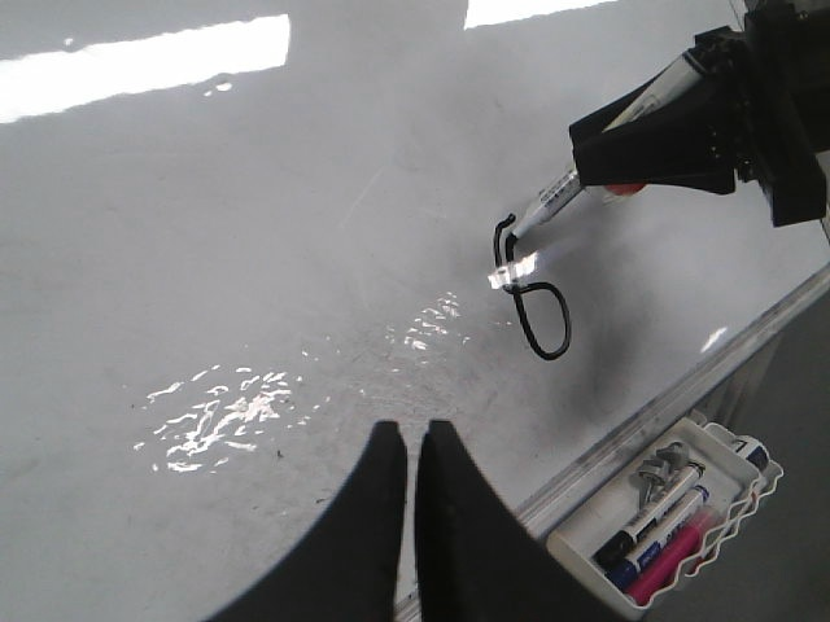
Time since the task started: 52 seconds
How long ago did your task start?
My task started 52 seconds ago.
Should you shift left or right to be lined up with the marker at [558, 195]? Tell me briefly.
That's right.
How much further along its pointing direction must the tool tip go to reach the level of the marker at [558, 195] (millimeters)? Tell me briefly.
About 237 mm.
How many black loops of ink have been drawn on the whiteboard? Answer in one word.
One
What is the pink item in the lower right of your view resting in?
The pink item is resting in a white tray with a wavy edge.
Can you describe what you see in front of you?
A black gripper is holding a marker against a shiny whiteboard, where there is a curling black line. Bright reflections show on the board's surface. At the lower right, below the board's edge, a white tray holds more markers and a few other small things.
